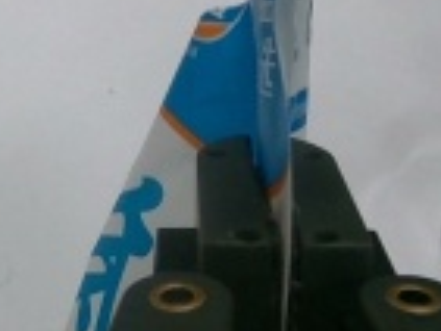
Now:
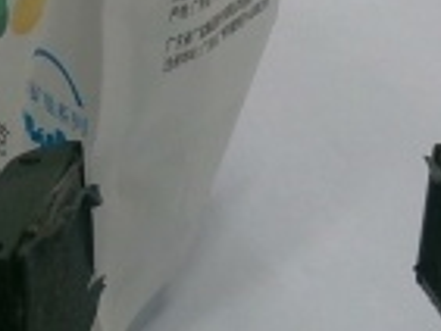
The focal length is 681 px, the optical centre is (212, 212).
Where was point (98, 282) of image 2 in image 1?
out of view
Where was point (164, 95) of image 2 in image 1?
out of view
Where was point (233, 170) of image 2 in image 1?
out of view
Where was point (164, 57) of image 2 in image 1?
out of view
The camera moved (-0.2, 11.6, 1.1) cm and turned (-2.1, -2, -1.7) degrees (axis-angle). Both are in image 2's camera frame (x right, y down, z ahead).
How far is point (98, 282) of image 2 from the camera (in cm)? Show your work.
Match in image 1: out of view, so can't triangulate
Depth by eye ≈ 10.4 cm
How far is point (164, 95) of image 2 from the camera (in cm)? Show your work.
Match in image 1: out of view, so can't triangulate
Depth by eye ≈ 9.9 cm
